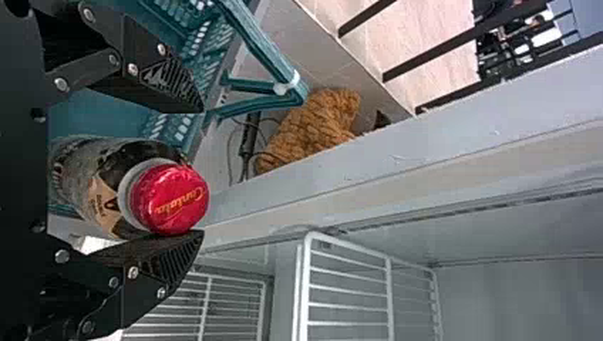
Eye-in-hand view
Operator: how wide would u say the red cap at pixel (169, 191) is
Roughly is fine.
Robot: It's about 0.03 meters across.
